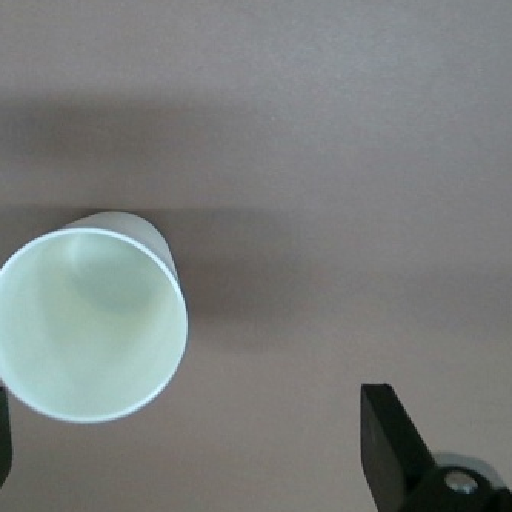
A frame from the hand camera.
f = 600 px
### Should someone behind the camera, looking the same way, grab the cup with their left or right hand to avoid reaching across their body?
Left.

### Which side edge of the image, left or right, would the cup reach if pushed sideways along the longest route out?
Right.

